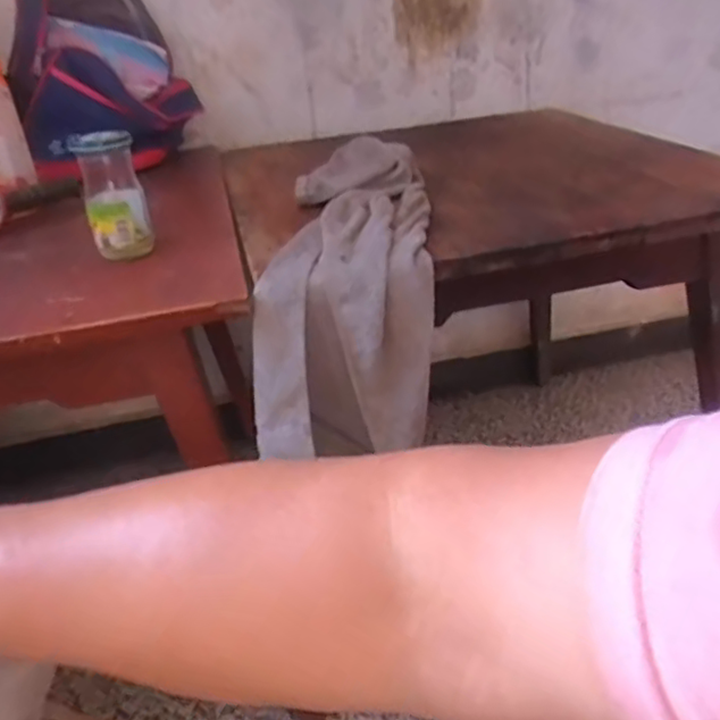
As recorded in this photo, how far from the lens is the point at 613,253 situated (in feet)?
2.25

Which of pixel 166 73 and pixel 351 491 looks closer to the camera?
pixel 351 491

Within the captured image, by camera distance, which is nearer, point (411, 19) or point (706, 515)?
point (706, 515)

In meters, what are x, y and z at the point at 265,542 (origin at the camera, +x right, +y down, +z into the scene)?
(-0.031, 0.059, 0.229)

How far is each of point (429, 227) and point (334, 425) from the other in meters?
0.23

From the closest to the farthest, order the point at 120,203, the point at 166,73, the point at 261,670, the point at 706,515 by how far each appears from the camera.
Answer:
the point at 706,515 → the point at 261,670 → the point at 120,203 → the point at 166,73

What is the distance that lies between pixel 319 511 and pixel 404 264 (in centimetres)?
43.5

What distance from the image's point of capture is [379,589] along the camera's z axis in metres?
0.22

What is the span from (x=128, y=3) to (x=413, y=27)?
512mm

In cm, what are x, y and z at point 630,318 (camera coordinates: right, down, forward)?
(63.9, -9.9, 158.4)

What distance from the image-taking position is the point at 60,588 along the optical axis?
243 mm

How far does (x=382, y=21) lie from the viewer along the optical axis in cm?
122.5

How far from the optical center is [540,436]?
130.4cm

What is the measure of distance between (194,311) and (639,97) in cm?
117.8

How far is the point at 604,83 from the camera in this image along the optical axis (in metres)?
1.34

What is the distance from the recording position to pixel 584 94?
4.409ft

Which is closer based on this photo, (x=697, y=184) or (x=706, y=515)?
(x=706, y=515)

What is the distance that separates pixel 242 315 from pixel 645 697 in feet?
1.59

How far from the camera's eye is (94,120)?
3.329 feet

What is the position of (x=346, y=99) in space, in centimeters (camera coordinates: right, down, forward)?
(-2.5, -49.9, 125.7)

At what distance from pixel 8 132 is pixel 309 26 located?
60.3 centimetres

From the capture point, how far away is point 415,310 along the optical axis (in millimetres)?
655

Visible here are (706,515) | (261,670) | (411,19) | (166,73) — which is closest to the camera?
(706,515)
